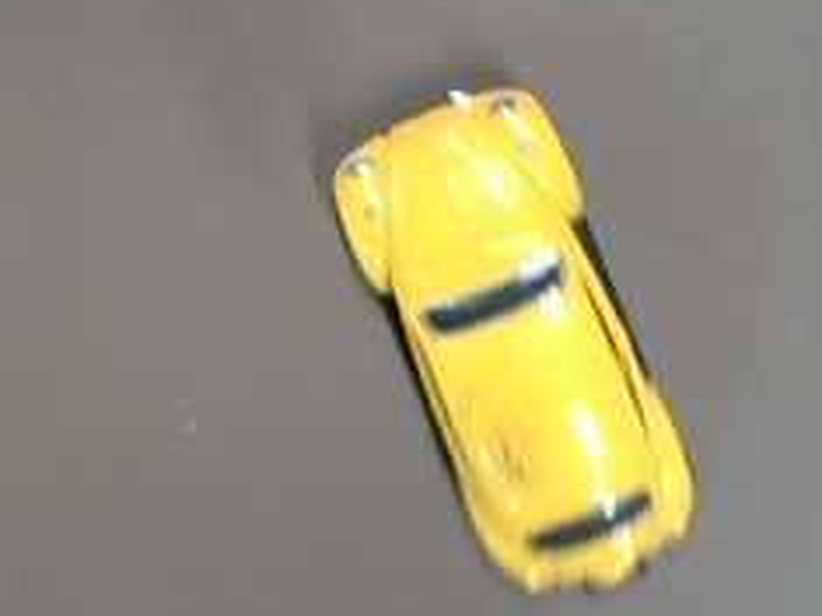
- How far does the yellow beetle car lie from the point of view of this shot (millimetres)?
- 258 millimeters from the camera.
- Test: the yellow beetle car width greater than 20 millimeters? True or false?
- True
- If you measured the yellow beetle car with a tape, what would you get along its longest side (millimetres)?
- It's 101 millimeters long.
